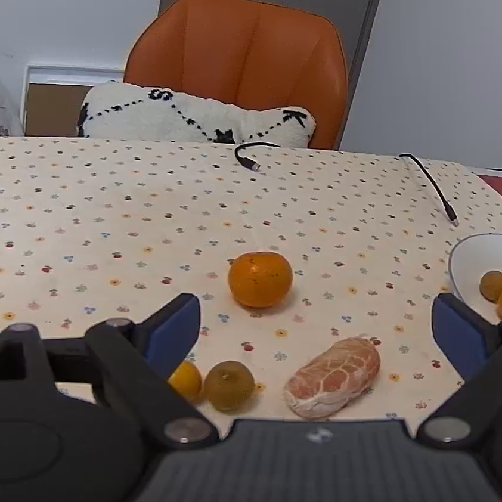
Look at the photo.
The orange at x=262, y=276: how wide? Use millimeters.
43 mm
Report the depth value at the orange at x=262, y=276. Use millimeters.
281 mm
